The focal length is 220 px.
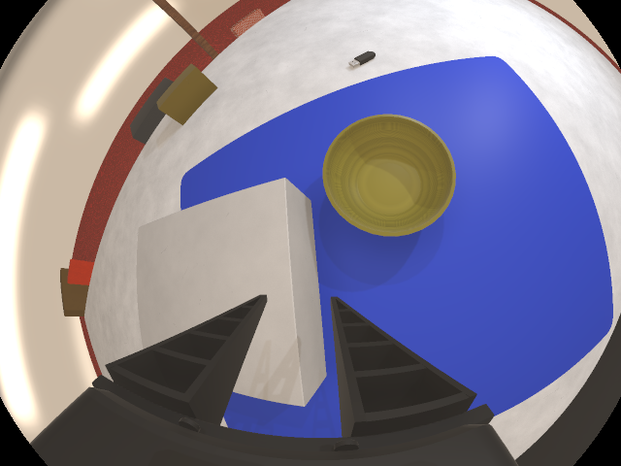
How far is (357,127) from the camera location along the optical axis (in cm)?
19.3

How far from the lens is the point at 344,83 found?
0.250 m

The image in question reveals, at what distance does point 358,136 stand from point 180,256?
0.730 feet

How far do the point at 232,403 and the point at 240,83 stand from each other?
1.732 feet

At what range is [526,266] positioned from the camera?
142mm

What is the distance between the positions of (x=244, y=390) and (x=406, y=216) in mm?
219

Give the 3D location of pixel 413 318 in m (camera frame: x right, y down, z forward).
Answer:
(0.097, 0.080, 0.178)

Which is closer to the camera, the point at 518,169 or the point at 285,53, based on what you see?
the point at 518,169

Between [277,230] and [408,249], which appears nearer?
[277,230]

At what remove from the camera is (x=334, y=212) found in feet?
0.733

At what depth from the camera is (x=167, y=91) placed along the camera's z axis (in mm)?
309

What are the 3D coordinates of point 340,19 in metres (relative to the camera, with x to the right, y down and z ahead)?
(0.059, -0.427, 0.286)

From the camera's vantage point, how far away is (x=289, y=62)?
0.296 m

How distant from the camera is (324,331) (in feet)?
0.672

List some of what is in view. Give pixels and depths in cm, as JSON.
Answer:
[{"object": "plug", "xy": [362, 58], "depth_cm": 23.7}, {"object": "box", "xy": [237, 268], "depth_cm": 17.5}, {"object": "bowl", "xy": [389, 175], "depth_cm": 20.6}, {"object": "block", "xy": [185, 94], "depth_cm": 31.9}]

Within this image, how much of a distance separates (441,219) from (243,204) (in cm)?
18.6

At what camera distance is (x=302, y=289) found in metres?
0.173

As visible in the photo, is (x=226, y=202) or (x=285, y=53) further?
(x=285, y=53)
